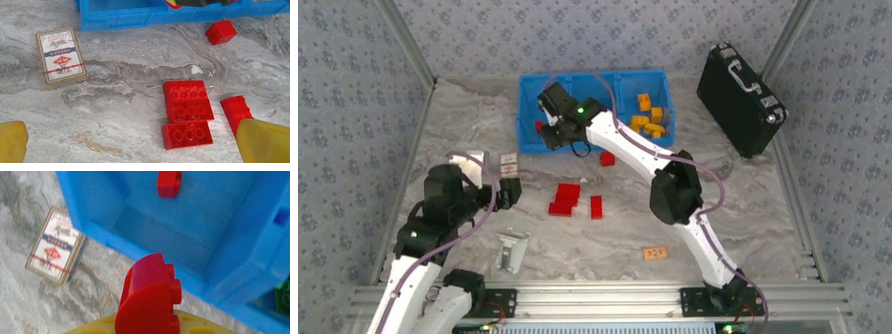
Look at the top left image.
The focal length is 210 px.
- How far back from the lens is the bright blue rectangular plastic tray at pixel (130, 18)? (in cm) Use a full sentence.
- The estimated depth of the bright blue rectangular plastic tray at pixel (130, 18) from the camera is 33.1 cm.
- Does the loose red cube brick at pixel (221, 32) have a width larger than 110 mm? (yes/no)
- no
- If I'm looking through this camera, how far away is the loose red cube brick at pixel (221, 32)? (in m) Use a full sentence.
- The camera sees the loose red cube brick at pixel (221, 32) at a depth of 0.381 m.
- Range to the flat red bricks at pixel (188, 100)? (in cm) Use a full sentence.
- The flat red bricks at pixel (188, 100) is at a depth of 31.1 cm.
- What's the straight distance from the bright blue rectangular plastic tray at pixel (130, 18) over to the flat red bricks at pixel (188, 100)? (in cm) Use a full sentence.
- The real-world distance between the bright blue rectangular plastic tray at pixel (130, 18) and the flat red bricks at pixel (188, 100) is approximately 15.3 cm.
